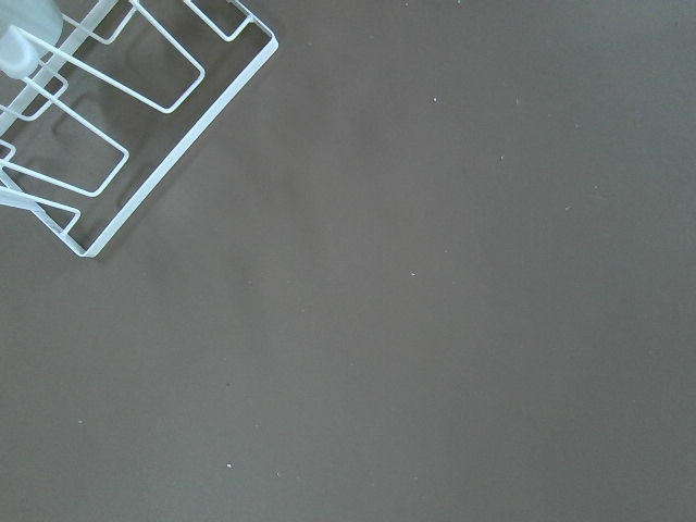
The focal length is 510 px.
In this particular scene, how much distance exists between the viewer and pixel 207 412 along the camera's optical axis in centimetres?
39.1

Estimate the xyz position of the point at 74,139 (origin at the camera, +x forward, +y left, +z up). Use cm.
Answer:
(40.9, 22.2, 10.1)

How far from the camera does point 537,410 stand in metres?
0.37

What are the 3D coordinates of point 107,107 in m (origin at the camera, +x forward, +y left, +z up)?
(0.407, 0.194, 0.126)

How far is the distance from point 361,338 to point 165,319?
0.15 metres

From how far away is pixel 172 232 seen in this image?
399mm

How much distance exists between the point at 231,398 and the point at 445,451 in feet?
0.55

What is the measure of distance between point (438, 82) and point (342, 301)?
0.18m

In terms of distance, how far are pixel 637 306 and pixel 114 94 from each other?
433 millimetres

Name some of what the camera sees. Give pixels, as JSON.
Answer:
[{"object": "wire rack", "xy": [110, 110]}]

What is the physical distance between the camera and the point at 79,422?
401 millimetres

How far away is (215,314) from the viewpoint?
39.3 cm

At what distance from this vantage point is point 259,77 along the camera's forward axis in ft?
1.30

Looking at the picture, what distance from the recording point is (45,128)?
0.41 meters

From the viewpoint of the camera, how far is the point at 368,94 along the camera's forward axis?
1.271ft

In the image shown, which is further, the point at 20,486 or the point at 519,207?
the point at 20,486
